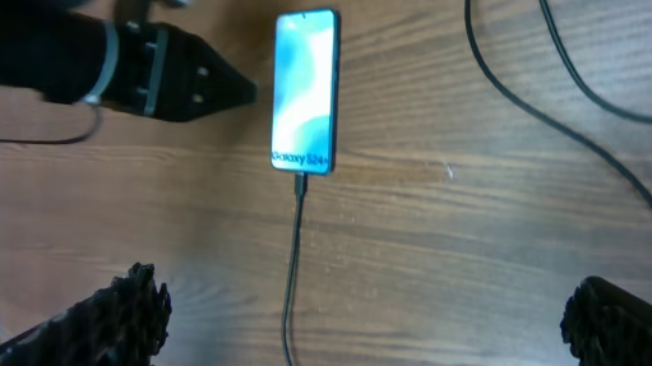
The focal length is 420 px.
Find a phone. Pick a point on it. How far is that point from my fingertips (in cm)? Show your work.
Where the fingertips would meet: at (375, 297), depth ≈ 9.5 cm
Phone: at (308, 29), depth ≈ 40.4 cm
Forward = object depth - fingertip depth = 40.4 - 9.5 = 30.9 cm
Right of the fingertips ≈ -6.7 cm
Down from the fingertips ≈ -14.7 cm
Straight-line distance = √(forward² + right² + down²) = √(30.9² + (-6.7)² + (-14.7)²) = 34.9 cm
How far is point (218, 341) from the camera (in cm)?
48.2
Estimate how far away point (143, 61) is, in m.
0.28
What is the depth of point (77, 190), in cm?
61.8
